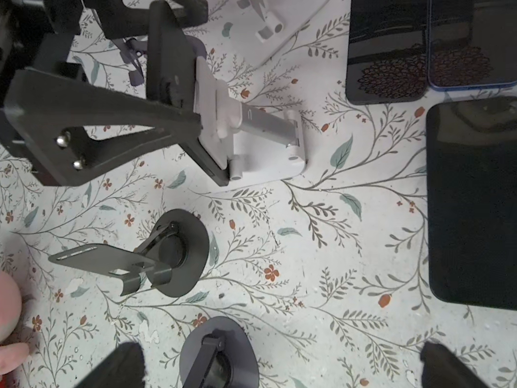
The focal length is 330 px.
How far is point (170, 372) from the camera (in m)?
0.325
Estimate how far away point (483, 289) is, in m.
0.235
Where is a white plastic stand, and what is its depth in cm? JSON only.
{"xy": [281, 5], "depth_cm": 36.1}
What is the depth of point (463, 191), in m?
0.254
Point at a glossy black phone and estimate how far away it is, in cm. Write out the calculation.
Pixel: (483, 233)
Edges: (482, 99), (486, 305)
Span in the image = √((486 − 482)² + (305 − 99)²) = 206 px
Actual span ≈ 14.6 cm
Depth = focal length × actual span ÷ span in the image = 330 × 14.6 ÷ 206 = 23.4 cm
